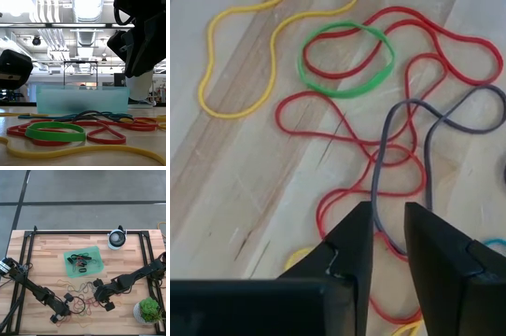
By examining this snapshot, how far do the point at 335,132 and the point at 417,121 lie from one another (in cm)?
5.1

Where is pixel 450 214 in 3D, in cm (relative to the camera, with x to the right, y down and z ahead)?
(6.4, 2.6, 16.9)

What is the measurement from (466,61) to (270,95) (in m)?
0.129

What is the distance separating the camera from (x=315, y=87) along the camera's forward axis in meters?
0.193

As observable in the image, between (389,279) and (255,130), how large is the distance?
118 millimetres

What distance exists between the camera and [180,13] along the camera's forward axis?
218 millimetres

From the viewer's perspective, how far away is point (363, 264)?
0.216 ft

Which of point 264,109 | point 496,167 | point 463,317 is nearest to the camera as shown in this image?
point 463,317

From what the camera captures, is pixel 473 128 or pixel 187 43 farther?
pixel 187 43

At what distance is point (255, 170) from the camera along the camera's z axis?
185 mm

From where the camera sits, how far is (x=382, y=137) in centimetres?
18.2

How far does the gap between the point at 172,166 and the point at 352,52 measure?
0.132 metres

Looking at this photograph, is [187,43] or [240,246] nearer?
[240,246]

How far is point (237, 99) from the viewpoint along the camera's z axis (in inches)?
7.79

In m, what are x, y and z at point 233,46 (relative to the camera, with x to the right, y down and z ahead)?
(-0.069, -0.081, 0.208)

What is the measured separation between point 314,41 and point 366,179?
10.0cm

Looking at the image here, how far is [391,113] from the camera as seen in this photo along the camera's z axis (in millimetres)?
172

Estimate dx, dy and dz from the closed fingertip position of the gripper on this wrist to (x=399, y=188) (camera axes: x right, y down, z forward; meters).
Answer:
(0.015, -0.006, 0.067)

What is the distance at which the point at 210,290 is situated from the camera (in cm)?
3.5

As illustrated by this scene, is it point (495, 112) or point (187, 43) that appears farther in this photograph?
point (187, 43)

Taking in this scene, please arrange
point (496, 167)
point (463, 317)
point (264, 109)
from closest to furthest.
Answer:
point (463, 317)
point (496, 167)
point (264, 109)

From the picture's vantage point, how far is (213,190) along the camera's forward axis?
184 millimetres

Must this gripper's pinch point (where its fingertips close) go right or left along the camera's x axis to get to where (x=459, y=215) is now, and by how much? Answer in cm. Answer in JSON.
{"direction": "right", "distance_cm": 4.9}

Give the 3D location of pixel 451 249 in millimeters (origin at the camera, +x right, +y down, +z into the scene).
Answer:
(26, 19, 69)

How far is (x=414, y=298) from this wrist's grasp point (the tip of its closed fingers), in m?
0.076

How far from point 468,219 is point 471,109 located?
6.9 cm

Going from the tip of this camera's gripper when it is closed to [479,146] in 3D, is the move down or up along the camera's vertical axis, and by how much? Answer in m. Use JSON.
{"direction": "up", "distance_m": 0.031}
